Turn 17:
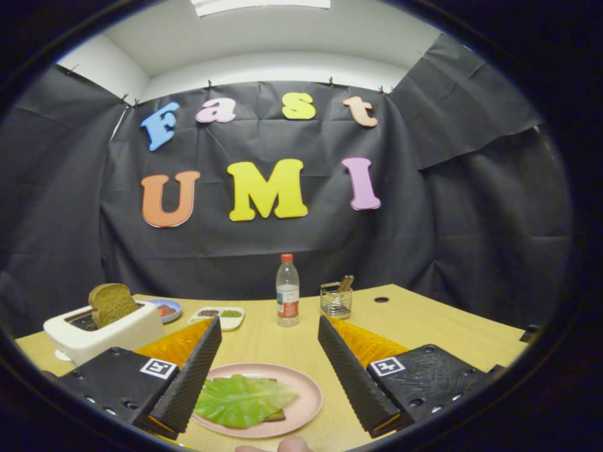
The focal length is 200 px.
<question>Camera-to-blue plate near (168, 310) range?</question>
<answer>48.4 centimetres</answer>
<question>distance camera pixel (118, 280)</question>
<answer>65.2 centimetres</answer>
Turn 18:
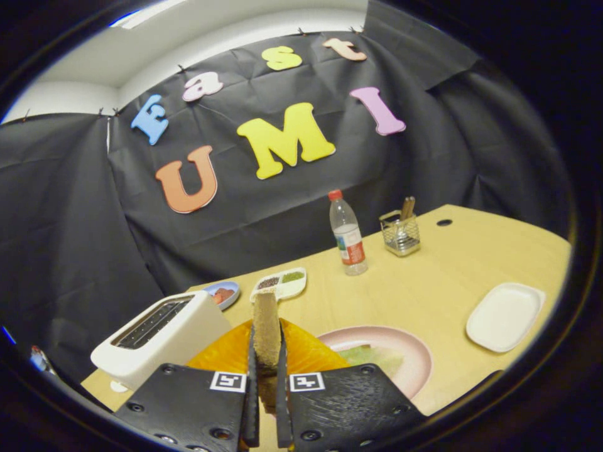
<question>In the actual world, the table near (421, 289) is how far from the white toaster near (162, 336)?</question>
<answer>40.8 centimetres</answer>
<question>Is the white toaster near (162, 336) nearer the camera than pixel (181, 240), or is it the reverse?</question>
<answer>the white toaster near (162, 336)</answer>
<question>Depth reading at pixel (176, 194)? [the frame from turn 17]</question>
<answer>81.4 centimetres</answer>
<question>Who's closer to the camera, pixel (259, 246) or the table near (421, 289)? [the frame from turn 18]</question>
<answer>the table near (421, 289)</answer>
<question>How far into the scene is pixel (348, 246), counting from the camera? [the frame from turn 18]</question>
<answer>45.9 centimetres</answer>
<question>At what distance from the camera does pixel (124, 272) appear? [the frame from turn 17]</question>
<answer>67.6 centimetres</answer>
